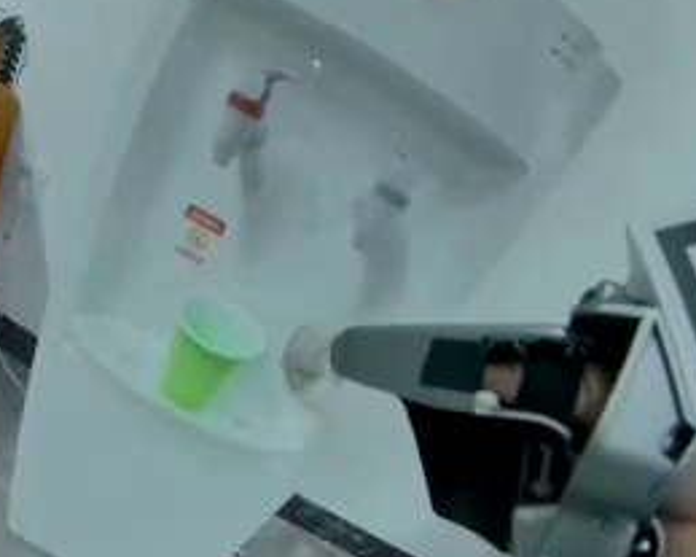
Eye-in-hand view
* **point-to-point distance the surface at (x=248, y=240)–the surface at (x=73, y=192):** 48 cm
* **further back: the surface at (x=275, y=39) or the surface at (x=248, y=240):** the surface at (x=248, y=240)
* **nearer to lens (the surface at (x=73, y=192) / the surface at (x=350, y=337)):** the surface at (x=350, y=337)
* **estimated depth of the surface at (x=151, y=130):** 27 cm
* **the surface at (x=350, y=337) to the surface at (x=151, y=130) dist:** 21 cm
